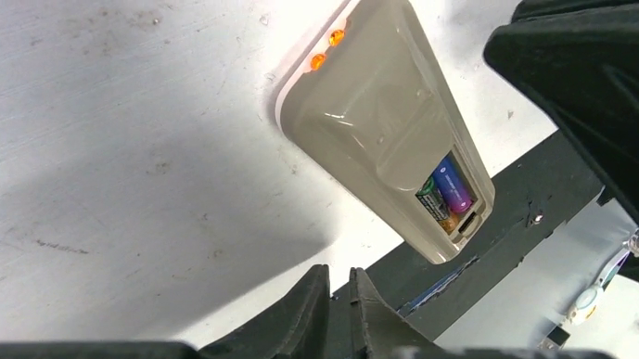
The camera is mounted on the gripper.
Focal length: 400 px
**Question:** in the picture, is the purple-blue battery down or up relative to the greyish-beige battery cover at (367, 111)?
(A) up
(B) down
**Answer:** (B) down

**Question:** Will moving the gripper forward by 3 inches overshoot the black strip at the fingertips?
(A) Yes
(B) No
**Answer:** (B) No

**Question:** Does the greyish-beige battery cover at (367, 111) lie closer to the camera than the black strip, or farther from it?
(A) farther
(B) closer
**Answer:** (B) closer

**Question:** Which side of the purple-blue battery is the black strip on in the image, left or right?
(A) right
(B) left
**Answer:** (A) right

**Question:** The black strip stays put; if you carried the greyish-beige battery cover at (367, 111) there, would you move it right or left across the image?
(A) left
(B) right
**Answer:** (B) right

